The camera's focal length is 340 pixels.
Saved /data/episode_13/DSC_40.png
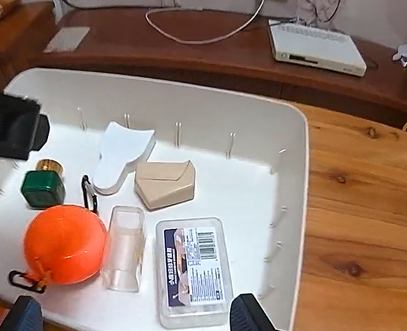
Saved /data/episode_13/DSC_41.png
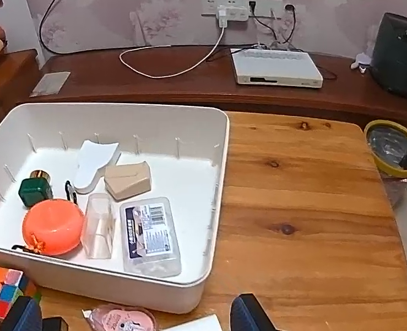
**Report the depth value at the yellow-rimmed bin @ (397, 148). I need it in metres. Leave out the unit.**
1.126

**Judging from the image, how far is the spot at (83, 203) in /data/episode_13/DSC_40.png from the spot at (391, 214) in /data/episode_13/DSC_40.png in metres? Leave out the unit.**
0.346

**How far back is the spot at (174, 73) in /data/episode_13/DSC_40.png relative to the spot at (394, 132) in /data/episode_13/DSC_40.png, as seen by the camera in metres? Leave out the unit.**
0.631

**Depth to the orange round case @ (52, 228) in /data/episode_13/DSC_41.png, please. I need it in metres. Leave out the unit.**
0.337

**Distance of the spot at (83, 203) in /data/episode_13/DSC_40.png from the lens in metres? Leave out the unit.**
0.332

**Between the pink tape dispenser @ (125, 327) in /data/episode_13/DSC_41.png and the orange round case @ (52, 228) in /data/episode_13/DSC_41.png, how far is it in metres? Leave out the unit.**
0.134

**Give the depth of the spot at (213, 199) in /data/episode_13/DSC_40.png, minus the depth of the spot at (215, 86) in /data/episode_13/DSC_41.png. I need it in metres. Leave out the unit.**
-0.832

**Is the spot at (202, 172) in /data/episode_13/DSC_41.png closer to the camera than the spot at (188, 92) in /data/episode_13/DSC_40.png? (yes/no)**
No

